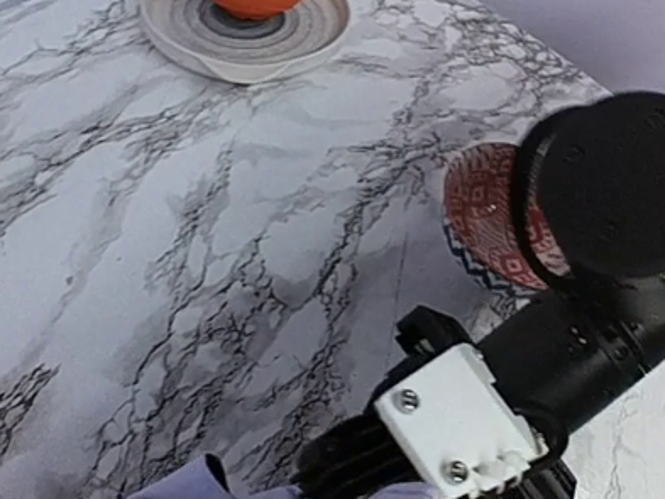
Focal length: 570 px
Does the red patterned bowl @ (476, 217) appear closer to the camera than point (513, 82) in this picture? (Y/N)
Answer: Y
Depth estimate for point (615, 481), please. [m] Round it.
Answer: Roughly 0.31 m from the viewpoint.
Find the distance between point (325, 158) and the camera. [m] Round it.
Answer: The depth is 0.41 m.
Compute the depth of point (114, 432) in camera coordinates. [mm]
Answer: Around 282 mm.
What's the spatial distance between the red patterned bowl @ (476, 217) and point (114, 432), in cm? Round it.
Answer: approx 25 cm
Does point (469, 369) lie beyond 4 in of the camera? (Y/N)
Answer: Y
